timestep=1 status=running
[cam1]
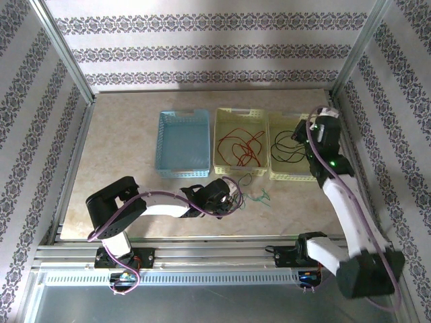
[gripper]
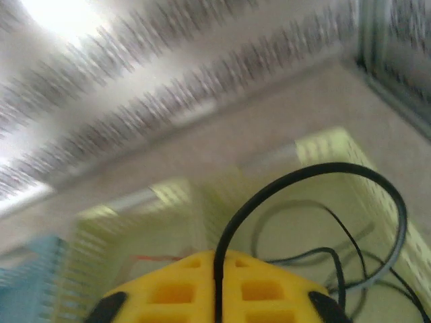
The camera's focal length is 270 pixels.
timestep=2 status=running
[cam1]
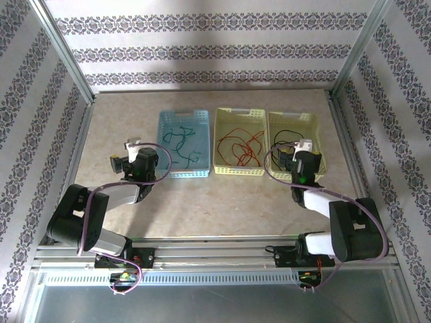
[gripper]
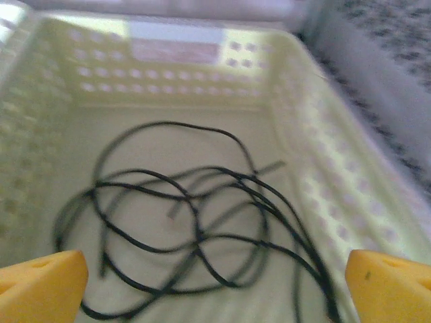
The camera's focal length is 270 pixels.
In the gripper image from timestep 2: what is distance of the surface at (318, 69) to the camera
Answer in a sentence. Relative to the camera, the surface at (318, 69) sits at a depth of 19.8 centimeters.
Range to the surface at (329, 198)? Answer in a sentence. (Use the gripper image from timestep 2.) The camera sees the surface at (329, 198) at a depth of 17.8 centimeters.
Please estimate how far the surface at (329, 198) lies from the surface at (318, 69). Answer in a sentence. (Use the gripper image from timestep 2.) Going straight from the surface at (329, 198) to the surface at (318, 69) covers 9.6 centimeters.
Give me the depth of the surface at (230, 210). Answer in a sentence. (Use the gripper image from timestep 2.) The depth at the surface at (230, 210) is 20.5 centimeters.
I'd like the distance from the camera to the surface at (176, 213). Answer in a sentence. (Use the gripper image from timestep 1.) The surface at (176, 213) sits 43.4 centimeters from the camera.
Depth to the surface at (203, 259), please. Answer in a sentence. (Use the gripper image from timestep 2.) Measured from the camera, the surface at (203, 259) is 17.2 centimeters away.
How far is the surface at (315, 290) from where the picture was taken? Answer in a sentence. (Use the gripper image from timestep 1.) The depth at the surface at (315, 290) is 6.5 centimeters.
